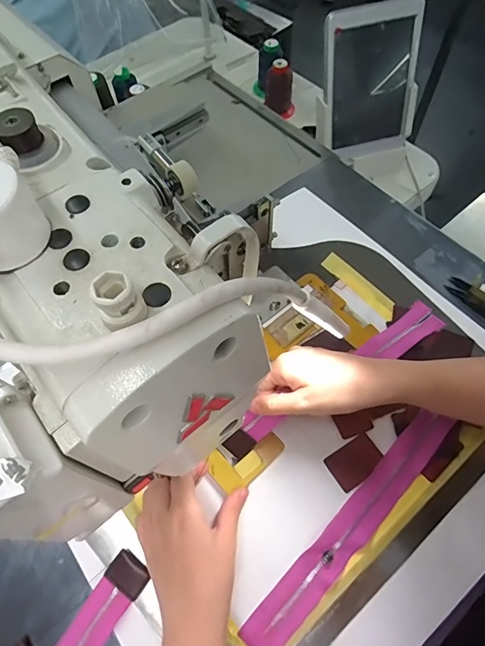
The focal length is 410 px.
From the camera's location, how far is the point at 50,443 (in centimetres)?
17.5

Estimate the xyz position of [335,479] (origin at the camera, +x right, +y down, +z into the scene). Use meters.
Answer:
(0.087, 0.148, 0.388)

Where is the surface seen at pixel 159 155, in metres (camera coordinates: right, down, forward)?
(-0.094, -0.189, 0.467)

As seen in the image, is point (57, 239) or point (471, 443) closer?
point (57, 239)

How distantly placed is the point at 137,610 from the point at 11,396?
263 mm

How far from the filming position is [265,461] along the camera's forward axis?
0.392 meters

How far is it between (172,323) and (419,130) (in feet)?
7.509

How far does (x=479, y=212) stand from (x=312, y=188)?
0.521 m

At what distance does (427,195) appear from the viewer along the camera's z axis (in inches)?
29.15

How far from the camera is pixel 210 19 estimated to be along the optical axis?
0.923 meters

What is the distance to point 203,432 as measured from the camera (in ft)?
0.980

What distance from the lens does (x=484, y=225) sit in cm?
88.4

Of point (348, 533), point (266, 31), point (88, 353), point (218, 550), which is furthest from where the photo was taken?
point (266, 31)

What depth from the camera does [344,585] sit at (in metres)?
0.346

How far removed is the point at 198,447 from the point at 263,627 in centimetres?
16.9

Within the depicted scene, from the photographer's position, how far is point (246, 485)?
38.0 cm

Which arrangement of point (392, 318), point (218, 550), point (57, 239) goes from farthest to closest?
point (392, 318) → point (218, 550) → point (57, 239)

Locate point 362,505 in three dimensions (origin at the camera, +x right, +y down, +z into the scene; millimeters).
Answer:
(110, 168, 378)

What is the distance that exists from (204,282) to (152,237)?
0.036 metres

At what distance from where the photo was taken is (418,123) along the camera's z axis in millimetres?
2077

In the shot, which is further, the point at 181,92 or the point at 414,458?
the point at 181,92

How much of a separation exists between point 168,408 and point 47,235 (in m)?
0.102

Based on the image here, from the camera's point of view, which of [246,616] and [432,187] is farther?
[432,187]
